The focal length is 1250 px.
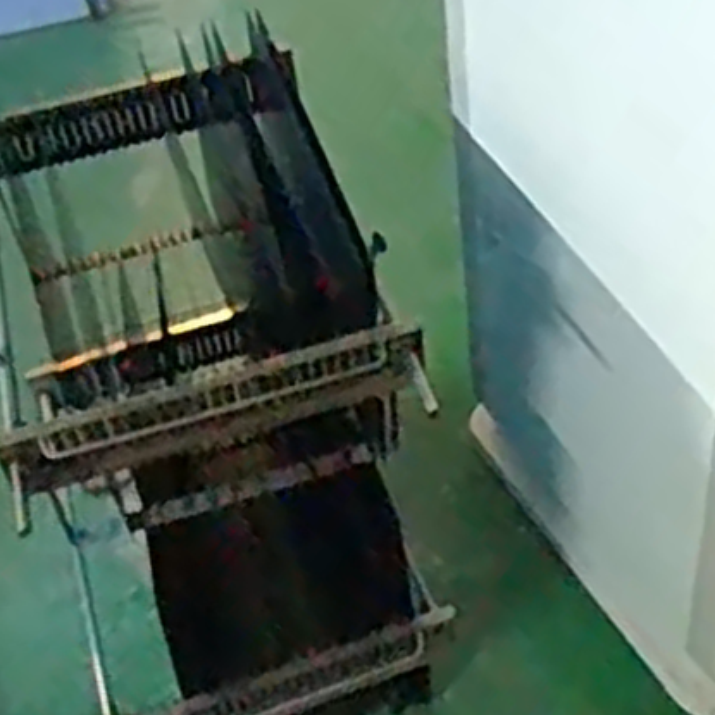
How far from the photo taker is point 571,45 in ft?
4.69

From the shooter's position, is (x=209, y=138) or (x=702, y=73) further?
(x=209, y=138)

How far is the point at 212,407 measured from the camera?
122.5 centimetres

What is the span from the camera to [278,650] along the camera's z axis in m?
1.52

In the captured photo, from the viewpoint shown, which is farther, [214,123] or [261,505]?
[214,123]

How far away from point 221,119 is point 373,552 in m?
0.62

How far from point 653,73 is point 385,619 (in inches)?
28.33

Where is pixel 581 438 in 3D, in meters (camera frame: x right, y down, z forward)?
(0.301, 0.108, 1.686)

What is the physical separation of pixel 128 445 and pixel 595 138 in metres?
0.67

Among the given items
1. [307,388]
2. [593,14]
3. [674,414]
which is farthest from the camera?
[674,414]

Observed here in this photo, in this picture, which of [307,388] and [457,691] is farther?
[457,691]

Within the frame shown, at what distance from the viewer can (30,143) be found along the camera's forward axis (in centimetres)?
155.7

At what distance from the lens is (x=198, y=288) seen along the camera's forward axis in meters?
1.79

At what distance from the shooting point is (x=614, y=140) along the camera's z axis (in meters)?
1.48

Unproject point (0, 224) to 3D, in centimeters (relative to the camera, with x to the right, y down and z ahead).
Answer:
(-45.1, -16.8, 158.4)

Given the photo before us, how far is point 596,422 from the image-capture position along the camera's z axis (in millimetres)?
1657

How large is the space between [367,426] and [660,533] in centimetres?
47.8

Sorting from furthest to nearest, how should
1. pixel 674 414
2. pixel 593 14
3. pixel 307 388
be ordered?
pixel 674 414 > pixel 593 14 > pixel 307 388

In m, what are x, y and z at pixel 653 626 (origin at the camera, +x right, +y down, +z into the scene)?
(0.384, 0.346, 1.639)

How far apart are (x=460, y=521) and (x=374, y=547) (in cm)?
46.6

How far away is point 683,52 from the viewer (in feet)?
4.62

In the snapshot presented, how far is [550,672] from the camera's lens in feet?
5.51

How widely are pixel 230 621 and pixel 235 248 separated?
54.2 cm
